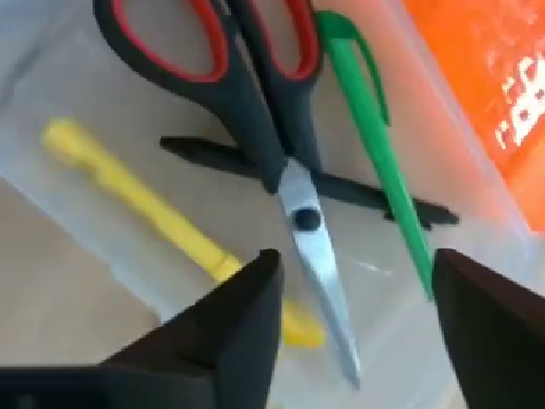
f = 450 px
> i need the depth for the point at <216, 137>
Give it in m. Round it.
The point at <216, 137> sits about 0.18 meters away.
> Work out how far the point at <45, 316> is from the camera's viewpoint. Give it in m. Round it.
I'd estimate 0.17 meters.
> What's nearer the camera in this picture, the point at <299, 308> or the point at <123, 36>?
Closer: the point at <123, 36>
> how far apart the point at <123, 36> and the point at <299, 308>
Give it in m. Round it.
It comes to 0.13 meters.
